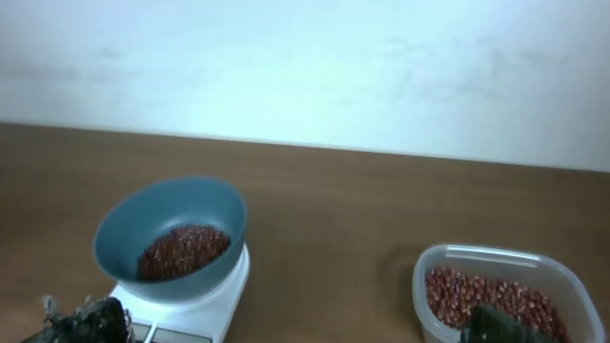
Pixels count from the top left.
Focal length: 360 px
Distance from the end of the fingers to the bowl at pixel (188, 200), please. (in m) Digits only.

0.406

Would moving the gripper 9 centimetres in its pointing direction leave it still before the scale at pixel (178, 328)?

yes

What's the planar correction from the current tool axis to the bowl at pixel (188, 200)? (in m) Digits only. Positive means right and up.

(-0.149, -0.140)

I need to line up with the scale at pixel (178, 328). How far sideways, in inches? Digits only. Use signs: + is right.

-5.2

